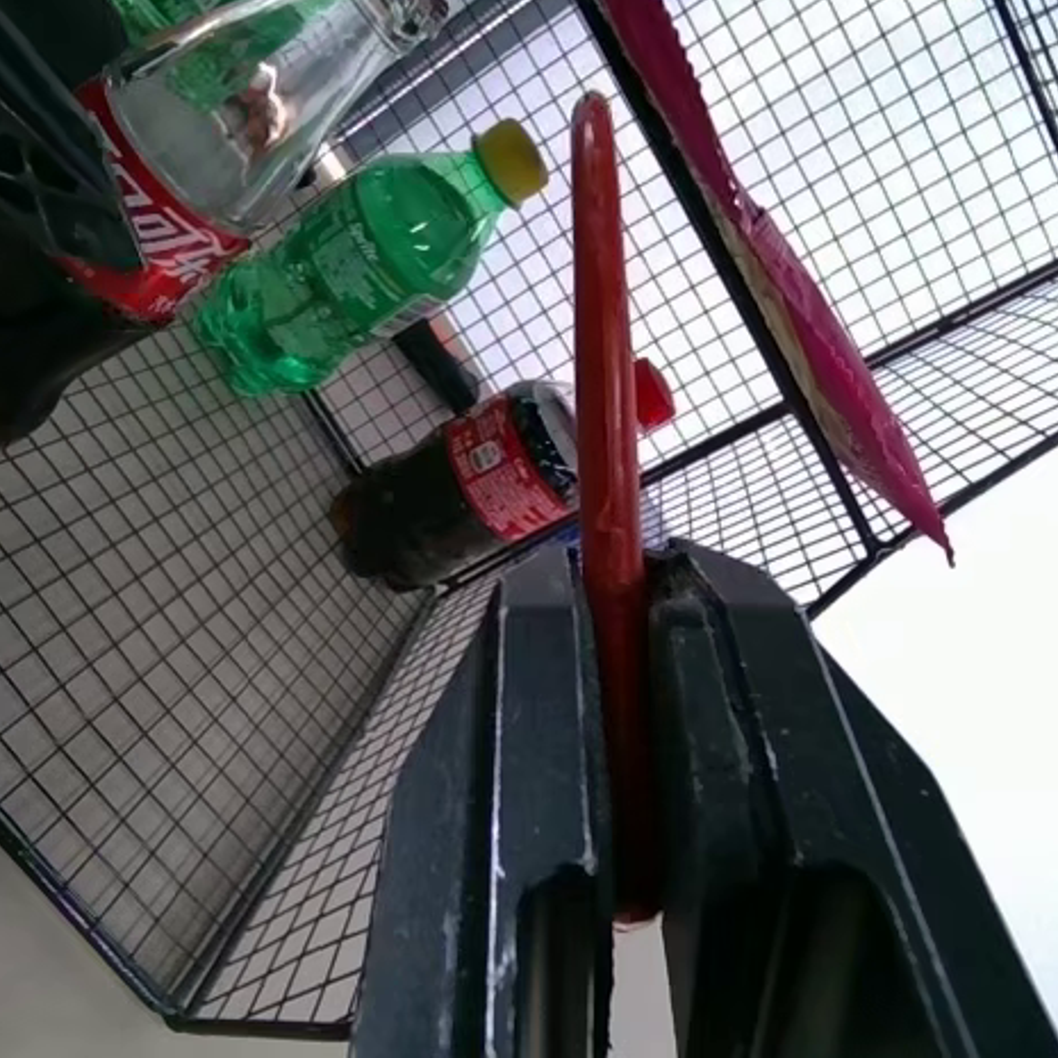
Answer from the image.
How long is the bottle located at [374, 255] physically? 15.3 centimeters
Width of the bottle located at [374, 255] greater than 10 centimeters? (yes/no) no
What's the z-distance of the bottle located at [374, 255] from the camera? 34.7 centimeters
